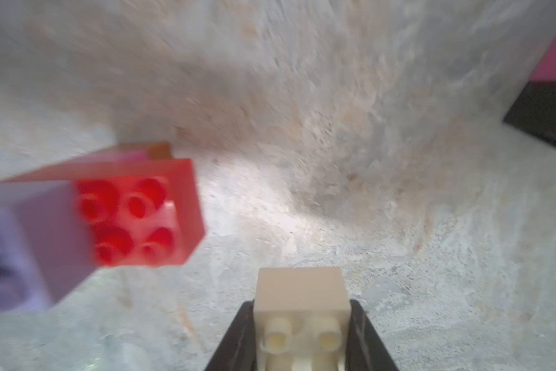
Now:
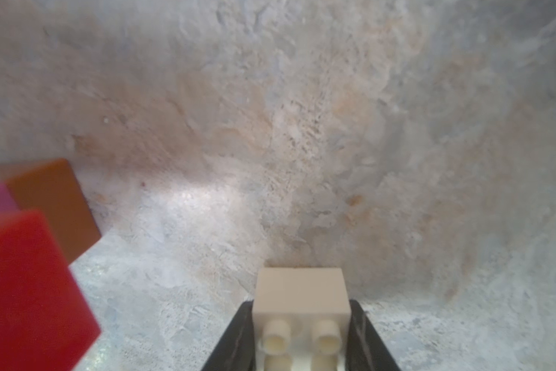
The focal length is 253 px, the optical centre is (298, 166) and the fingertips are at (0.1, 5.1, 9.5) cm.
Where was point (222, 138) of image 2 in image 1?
[271, 132]
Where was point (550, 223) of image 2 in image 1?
[480, 198]
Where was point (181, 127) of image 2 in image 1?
[245, 124]
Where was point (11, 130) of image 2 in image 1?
[138, 121]
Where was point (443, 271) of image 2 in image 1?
[411, 230]
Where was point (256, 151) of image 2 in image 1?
[291, 141]
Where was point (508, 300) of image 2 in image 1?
[457, 254]
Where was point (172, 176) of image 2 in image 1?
[235, 156]
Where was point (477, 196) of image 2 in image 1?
[432, 177]
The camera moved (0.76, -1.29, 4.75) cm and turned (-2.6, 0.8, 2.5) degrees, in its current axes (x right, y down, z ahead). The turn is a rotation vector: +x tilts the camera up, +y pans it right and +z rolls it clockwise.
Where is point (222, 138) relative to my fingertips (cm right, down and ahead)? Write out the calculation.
Same point in image 1: (271, 132)
Lens distortion: small
Without the rotation = (271, 132) rotated by (2.6, -0.8, -2.5) degrees = (265, 121)
Parallax in x = 265 − 222 = 43 px
Pixels from centre = 265 − 298 = -33 px
Depth = (focal length × move right − pixels from centre × move ahead) ÷ parallax = (253 × 0.76 − (-33) × 4.75) ÷ 43 = (192.28 − (-156.75)) ÷ 43 = 349.03 ÷ 43 = 8.1 cm
Right of the camera = (x − centre x) × depth ÷ focal length = (222 − 298) × 8.1 ÷ 253 = -2.4 cm
Down from the camera = (y − centre y) × depth ÷ focal length = (138 − 166) × 8.1 ÷ 253 = -0.9 cm
From the fingertips = (right, down, depth) − fingertips = (-2.4, -0.9, 8.1) − (0.1, 5.1, 9.5) = (-2.5, -6.0, -1.4) cm
Between the fingers? no
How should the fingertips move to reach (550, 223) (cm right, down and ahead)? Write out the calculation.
Same point in image 1: (480, 198)
Lens distortion: small
Without the rotation = (480, 198) rotated by (2.6, -0.8, -2.5) degrees = (475, 178)
Parallax in x = 475 − 550 = -75 px
Pixels from centre = 475 − 298 = 177 px
Depth = (focal length × move right − pixels from centre × move ahead) ÷ parallax = (253 × 0.76 − 177 × 4.75) ÷ (-75) = (192.28 − 840.75) ÷ (-75) = -648.47 ÷ (-75) = 8.6 cm
Right of the camera ≈ 8.6 cm
Down from the camera ≈ 1.8 cm
From the fingertips = (right, down, depth) − fingertips = (8.6, 1.8, 8.6) − (0.1, 5.1, 9.5) = (8.5, -3.3, -0.9) cm
Between the fingers? no
